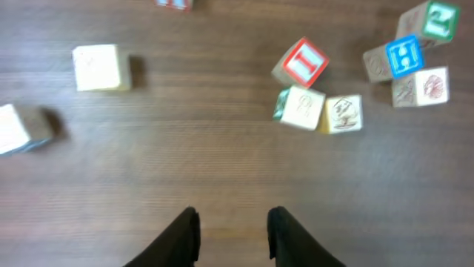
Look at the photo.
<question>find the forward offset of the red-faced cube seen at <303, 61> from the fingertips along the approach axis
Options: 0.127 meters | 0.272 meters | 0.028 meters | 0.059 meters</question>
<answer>0.127 meters</answer>
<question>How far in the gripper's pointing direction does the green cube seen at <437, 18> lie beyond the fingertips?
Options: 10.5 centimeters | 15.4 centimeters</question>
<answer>15.4 centimeters</answer>
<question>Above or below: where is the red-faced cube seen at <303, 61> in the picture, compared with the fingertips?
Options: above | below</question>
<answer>above</answer>
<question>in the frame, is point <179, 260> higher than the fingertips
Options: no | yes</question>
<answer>no</answer>
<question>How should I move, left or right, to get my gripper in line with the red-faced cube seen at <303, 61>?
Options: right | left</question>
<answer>right</answer>
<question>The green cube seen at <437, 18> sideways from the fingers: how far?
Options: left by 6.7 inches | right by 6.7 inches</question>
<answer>right by 6.7 inches</answer>
